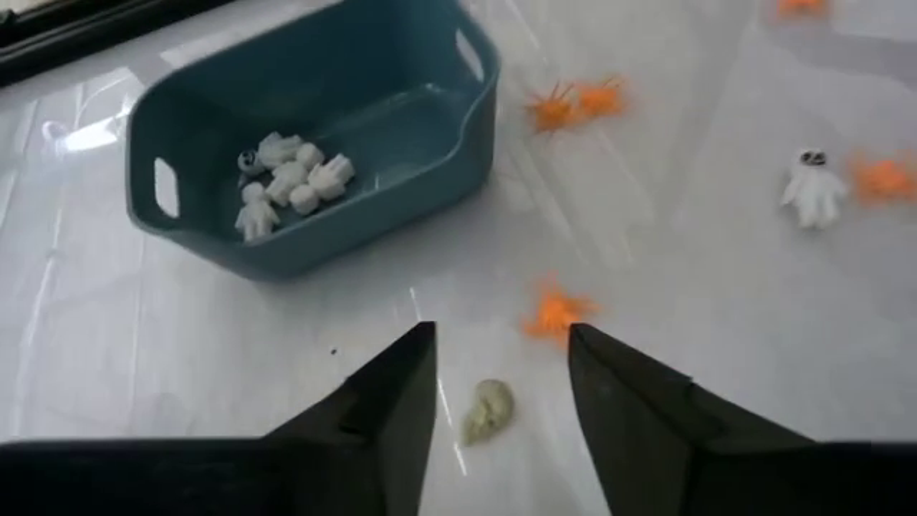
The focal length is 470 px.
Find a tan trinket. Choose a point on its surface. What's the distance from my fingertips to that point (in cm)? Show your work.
Where the fingertips would meet: at (505, 343), depth ≈ 11.0 cm
Tan trinket: at (489, 410), depth ≈ 16.5 cm
Ahead = object depth - fingertip depth = 16.5 - 11.0 = 5.5 cm
Right of the fingertips ≈ -0.1 cm
Down from the fingertips ≈ 3.4 cm
Distance = sqrt(ahead^2 + right^2 + down^2) = sqrt(5.5^2 + (-0.1)^2 + 3.4^2) = 6.5 cm
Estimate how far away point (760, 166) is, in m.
0.202
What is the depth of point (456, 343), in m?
0.187
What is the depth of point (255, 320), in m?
0.210
